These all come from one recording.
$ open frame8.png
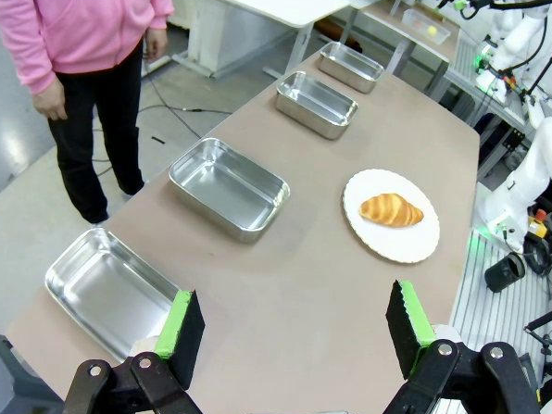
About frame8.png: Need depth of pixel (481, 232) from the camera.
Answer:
889 mm
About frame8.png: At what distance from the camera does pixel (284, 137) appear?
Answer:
718 mm
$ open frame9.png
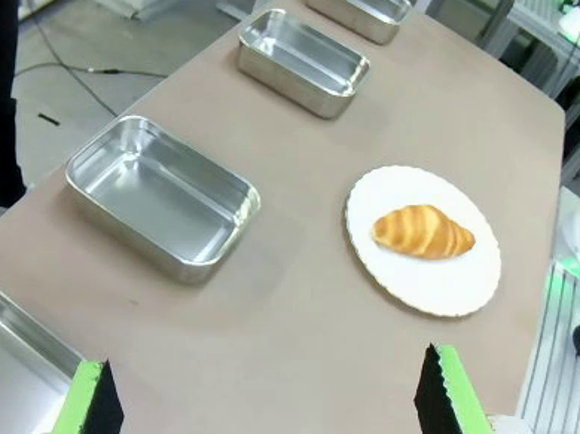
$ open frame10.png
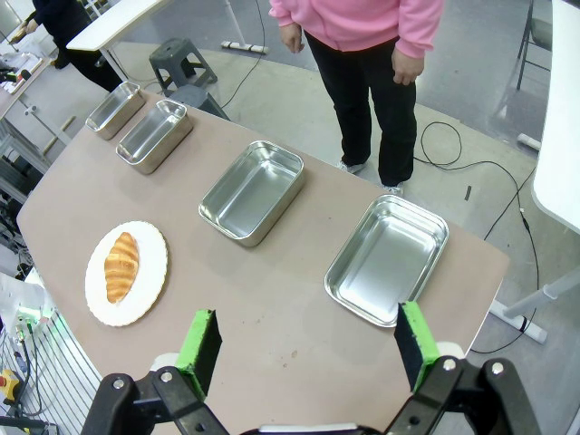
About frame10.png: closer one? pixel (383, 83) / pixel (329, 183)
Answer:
pixel (329, 183)
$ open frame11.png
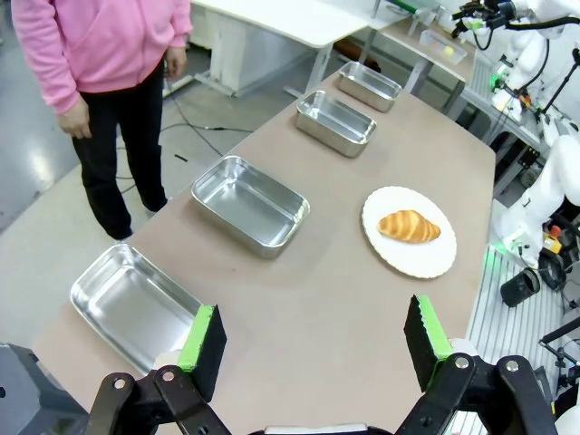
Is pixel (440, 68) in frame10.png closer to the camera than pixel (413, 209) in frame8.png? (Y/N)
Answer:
N
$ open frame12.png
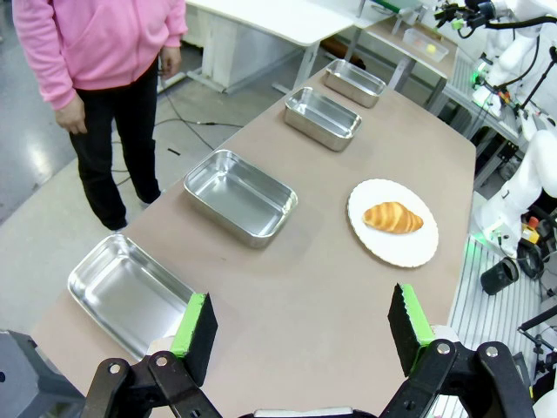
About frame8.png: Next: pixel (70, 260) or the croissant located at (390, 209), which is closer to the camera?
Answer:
pixel (70, 260)
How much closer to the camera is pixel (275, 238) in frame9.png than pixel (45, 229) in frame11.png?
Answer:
733 mm
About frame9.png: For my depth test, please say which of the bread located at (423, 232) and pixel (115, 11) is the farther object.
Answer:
pixel (115, 11)
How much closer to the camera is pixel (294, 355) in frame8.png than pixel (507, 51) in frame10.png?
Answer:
1335 mm
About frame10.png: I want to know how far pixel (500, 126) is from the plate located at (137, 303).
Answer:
1938 mm
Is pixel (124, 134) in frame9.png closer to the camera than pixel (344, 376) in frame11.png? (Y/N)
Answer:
N
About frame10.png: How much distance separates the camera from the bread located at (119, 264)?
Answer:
574 mm
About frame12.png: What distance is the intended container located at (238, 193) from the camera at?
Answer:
594 mm
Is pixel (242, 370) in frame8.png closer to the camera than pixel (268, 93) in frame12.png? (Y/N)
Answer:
Y
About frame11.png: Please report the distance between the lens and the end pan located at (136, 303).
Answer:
448 mm
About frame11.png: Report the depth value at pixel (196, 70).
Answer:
2323 mm
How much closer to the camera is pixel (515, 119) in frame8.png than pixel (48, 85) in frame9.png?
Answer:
378 mm
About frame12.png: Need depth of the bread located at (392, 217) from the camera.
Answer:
611 mm
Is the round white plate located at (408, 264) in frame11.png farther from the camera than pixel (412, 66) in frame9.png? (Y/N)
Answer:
N
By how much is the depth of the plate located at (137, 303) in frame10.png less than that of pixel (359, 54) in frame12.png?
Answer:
2607 mm
